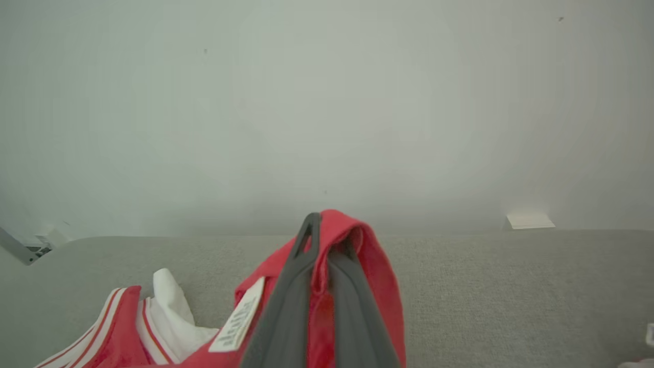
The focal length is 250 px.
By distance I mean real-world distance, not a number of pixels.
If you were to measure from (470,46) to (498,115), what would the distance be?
0.121 m

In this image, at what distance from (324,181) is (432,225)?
0.888 feet

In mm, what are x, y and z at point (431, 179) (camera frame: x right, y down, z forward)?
(212, -49, 510)

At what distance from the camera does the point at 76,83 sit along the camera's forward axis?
564mm

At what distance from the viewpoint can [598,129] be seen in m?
0.381

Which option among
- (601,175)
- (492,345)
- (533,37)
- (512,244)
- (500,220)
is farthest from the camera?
(500,220)

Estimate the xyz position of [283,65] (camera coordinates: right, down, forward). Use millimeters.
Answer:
(-78, -245, 444)

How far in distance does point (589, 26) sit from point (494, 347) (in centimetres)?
42.9

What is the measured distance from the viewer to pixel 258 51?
439mm

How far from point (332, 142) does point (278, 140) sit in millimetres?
119

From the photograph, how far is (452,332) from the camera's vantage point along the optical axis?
218 millimetres

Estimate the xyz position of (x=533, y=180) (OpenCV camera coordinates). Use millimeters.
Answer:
(385, -43, 462)

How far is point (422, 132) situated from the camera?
0.455 meters

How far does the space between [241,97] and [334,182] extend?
10.17 inches

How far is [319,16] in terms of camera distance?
1.269 feet

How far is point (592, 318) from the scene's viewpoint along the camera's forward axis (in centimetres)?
19.3

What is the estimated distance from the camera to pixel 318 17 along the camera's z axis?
0.388 metres

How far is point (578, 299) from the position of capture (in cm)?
20.8

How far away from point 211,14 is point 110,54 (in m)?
0.270

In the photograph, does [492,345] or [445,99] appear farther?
[445,99]

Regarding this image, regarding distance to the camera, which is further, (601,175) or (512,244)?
(601,175)

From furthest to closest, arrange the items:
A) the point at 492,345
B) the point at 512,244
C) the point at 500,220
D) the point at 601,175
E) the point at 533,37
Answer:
the point at 500,220 > the point at 601,175 > the point at 533,37 > the point at 512,244 > the point at 492,345

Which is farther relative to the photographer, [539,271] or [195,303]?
[195,303]
